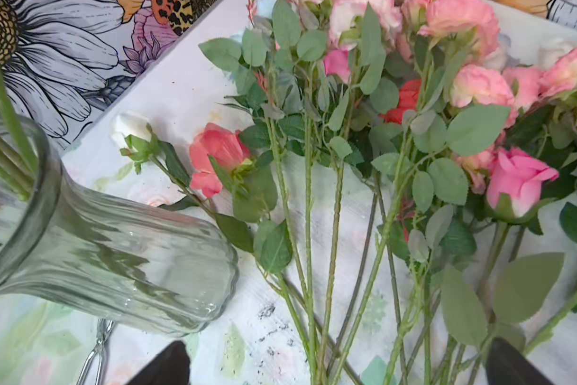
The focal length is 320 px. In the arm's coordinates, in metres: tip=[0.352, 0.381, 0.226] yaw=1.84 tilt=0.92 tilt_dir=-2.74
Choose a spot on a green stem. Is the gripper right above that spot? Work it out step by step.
Green stem: pixel (17, 187)
Spot straight below the gripper: (378, 342)
Error right in the picture ≈ -0.157 m
Error up in the picture ≈ 0.063 m
Picture right, in the arm's axes = (cos(yaw), sin(yaw)) = (cos(1.84), sin(1.84)) = (-0.266, 0.964)
Picture up, in the arm's axes = (-sin(yaw), cos(yaw)) = (-0.964, -0.266)
Move = error right · picture right + error up · picture up = -0.157 · (-0.266, 0.964) + 0.063 · (-0.964, -0.266) = (-0.019, -0.168) m
Goal = tip + move = (0.352, 0.381) + (-0.019, -0.168) = (0.333, 0.213) m
Length of the move = √((-0.019)² + (-0.168)²) = 0.169 m
Lined up (within 0.02 m)? 0.169 ≥ 0.02, so no
